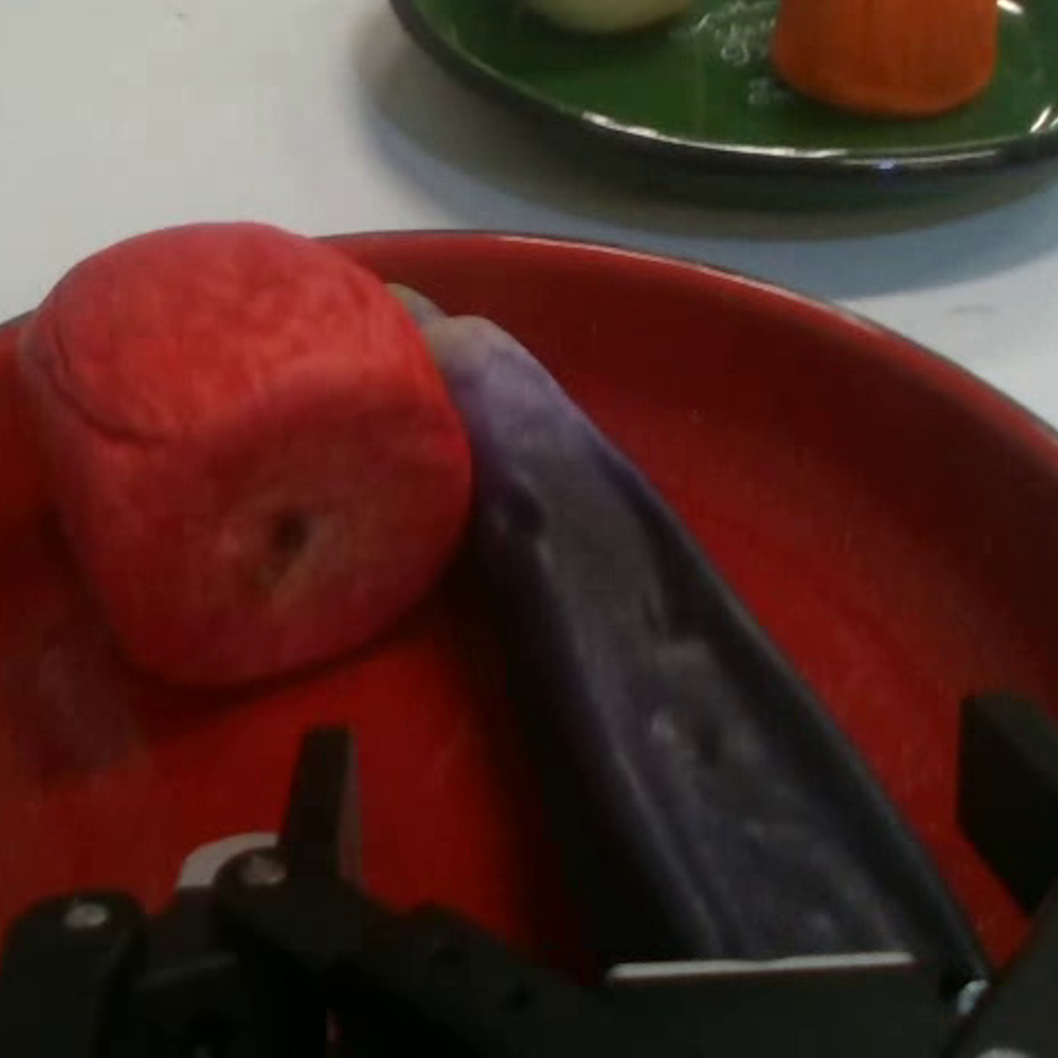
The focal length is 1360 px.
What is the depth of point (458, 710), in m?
0.233
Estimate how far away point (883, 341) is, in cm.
25.2
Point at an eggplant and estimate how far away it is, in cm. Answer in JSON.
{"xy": [730, 831], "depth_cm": 18.0}
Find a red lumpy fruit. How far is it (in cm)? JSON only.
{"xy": [255, 449], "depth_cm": 20.5}
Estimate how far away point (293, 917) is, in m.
0.121
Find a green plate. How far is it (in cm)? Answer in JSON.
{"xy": [685, 100], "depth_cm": 38.2}
